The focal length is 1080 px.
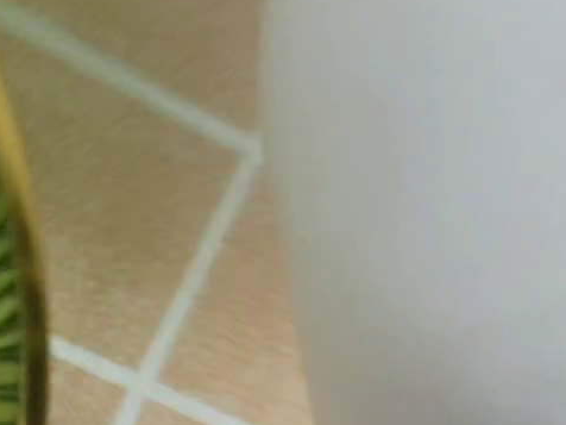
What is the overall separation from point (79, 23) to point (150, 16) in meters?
0.012

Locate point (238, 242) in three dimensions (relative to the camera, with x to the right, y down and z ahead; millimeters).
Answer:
(-7, 5, 175)

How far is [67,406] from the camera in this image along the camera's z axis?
0.546 feet

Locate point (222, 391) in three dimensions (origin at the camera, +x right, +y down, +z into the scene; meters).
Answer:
(-0.010, 0.029, 0.172)

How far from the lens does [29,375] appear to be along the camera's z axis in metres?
0.130

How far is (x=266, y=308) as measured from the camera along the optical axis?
0.575ft

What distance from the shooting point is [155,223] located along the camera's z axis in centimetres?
17.2

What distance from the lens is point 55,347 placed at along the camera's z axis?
0.547ft

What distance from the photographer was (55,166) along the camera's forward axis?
16.9cm

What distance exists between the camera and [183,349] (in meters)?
0.171

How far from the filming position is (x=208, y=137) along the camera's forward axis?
6.93 inches

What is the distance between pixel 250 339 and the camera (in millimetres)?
174

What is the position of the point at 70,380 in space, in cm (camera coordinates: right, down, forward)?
(-3.3, 2.6, 16.7)
